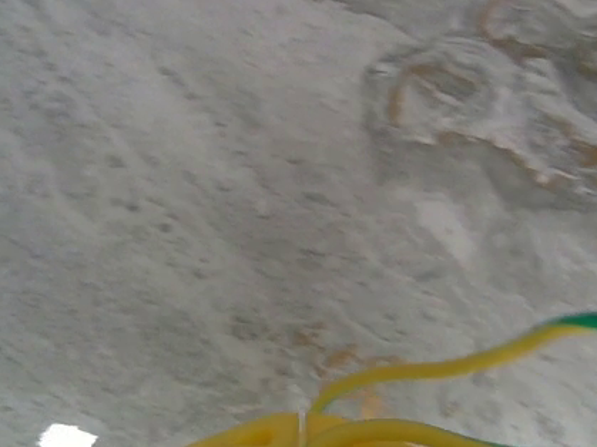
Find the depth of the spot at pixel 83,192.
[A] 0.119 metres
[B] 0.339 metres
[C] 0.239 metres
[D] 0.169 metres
[A] 0.119 metres
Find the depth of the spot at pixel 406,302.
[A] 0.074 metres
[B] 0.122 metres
[B] 0.122 metres
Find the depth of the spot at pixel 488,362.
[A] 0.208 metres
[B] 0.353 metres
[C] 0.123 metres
[C] 0.123 metres
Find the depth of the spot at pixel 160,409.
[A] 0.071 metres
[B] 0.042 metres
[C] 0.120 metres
[C] 0.120 metres
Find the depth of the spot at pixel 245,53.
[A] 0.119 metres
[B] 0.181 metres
[A] 0.119 metres
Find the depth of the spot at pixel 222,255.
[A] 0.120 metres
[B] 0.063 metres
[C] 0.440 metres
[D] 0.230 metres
[A] 0.120 metres
